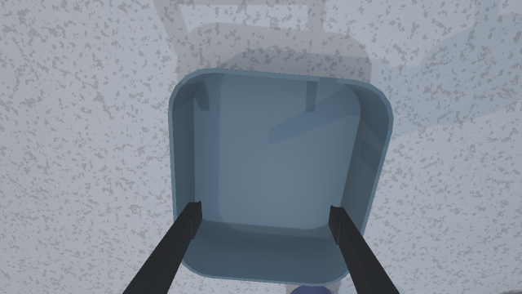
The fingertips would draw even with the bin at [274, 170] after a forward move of 4.0 inches.
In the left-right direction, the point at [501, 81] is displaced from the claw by 9.3 inches right.
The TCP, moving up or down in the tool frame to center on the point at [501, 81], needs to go 3.3 inches up.
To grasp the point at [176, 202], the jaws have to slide left.
